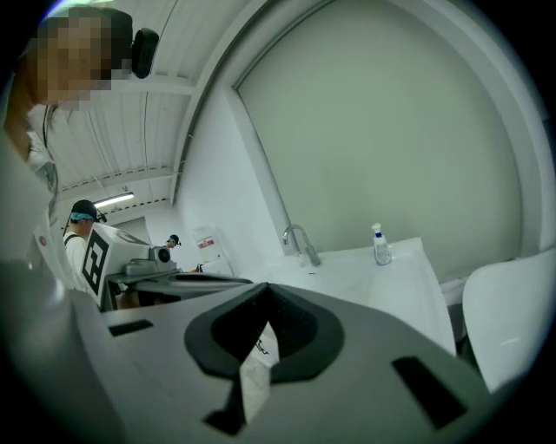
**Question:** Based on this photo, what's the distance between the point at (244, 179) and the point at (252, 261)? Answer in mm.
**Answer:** around 719 mm

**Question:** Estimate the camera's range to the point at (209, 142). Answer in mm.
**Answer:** around 1162 mm

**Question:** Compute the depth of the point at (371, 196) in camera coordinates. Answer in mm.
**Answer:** around 558 mm

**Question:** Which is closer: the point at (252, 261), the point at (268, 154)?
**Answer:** the point at (268, 154)

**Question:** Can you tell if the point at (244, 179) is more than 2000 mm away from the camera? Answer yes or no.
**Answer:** no

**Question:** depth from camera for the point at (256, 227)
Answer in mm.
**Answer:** around 987 mm

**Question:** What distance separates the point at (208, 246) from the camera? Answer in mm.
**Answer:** around 1422 mm

